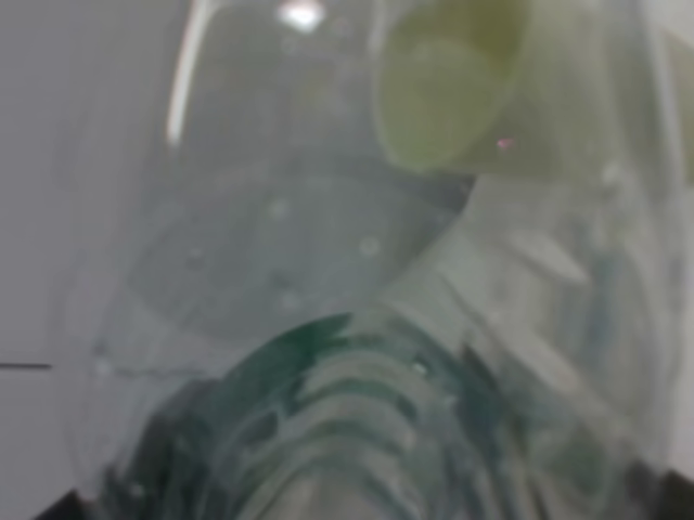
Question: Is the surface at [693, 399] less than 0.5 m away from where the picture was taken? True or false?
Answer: True

